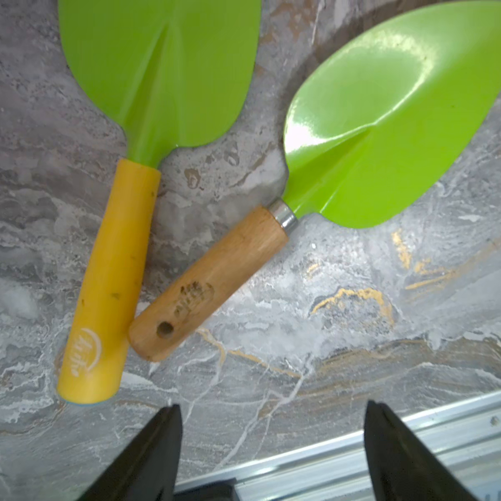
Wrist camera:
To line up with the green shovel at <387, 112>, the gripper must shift right.
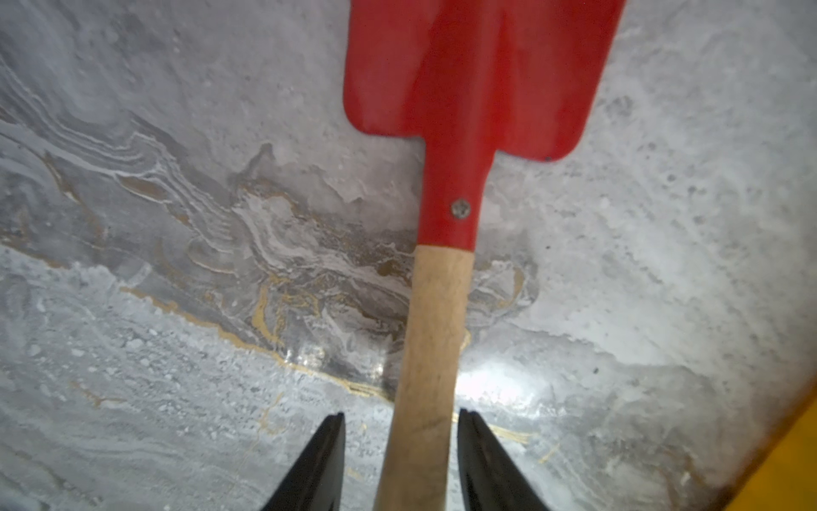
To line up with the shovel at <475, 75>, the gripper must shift right.
